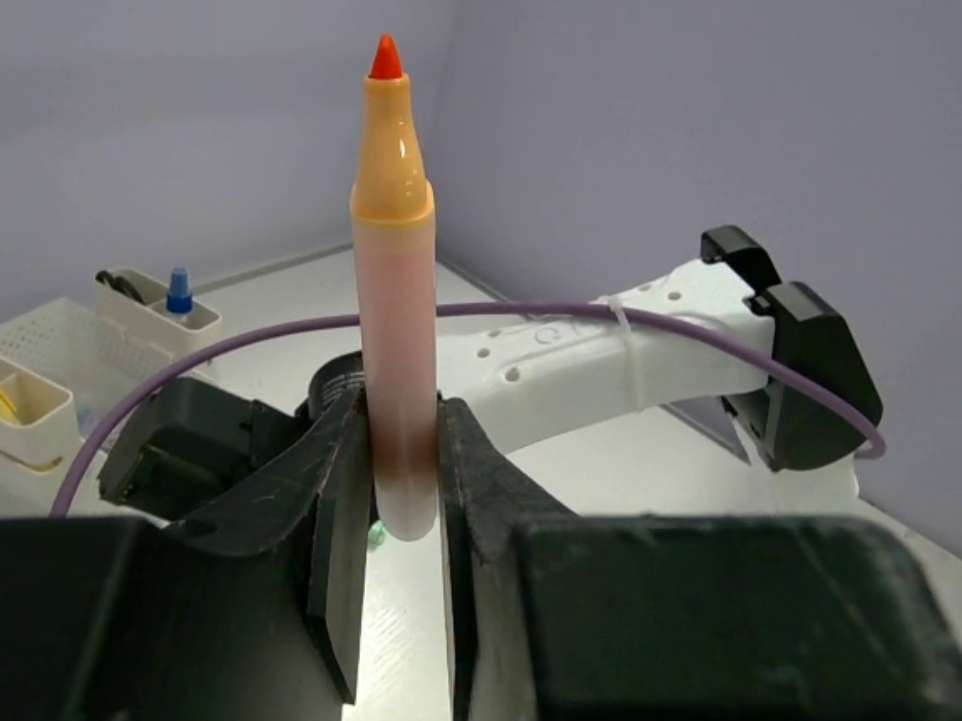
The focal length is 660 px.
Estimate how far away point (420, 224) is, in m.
0.106
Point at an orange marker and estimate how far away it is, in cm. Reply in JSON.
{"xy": [390, 204], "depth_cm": 10.3}
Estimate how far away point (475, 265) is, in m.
1.100
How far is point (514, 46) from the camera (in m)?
0.927
